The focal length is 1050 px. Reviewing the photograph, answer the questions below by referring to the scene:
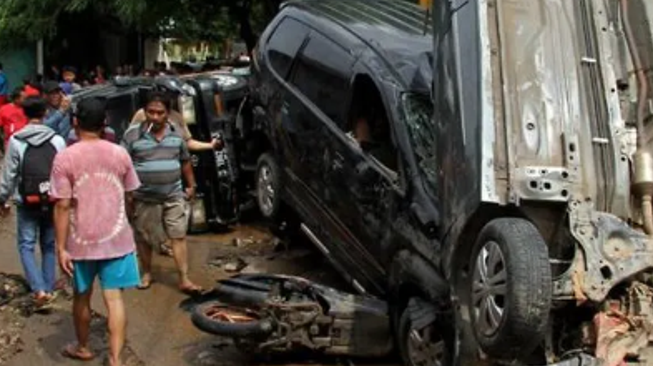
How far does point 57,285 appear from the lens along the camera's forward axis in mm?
8192

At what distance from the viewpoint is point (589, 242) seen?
4541mm

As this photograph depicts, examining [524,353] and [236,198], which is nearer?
[524,353]

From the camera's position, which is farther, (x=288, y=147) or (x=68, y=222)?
(x=288, y=147)

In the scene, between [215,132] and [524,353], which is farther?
[215,132]

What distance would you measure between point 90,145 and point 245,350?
1.51m

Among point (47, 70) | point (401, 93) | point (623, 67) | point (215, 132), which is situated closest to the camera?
point (623, 67)

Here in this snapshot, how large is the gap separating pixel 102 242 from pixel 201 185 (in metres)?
3.46

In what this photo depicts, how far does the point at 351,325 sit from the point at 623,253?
2.07 metres

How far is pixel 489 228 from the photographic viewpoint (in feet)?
14.8

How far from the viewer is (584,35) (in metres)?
5.29

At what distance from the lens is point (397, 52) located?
676 centimetres

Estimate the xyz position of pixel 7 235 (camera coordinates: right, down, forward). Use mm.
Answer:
(-3093, 510, 10402)

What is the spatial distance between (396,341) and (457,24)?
1981 mm

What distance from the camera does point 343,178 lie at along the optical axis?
22.4 ft

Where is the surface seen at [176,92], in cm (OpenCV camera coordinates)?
(-134, -82, 958)

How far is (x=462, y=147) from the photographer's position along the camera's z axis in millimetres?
4992

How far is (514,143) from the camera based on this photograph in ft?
16.0

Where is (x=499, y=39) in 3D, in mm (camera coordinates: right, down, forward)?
(849, -707, 5128)

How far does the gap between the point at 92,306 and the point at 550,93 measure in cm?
406

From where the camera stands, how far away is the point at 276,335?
20.0 feet

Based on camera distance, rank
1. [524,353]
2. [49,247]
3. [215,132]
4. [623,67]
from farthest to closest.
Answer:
[215,132] → [49,247] → [623,67] → [524,353]

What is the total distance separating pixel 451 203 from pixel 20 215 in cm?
365
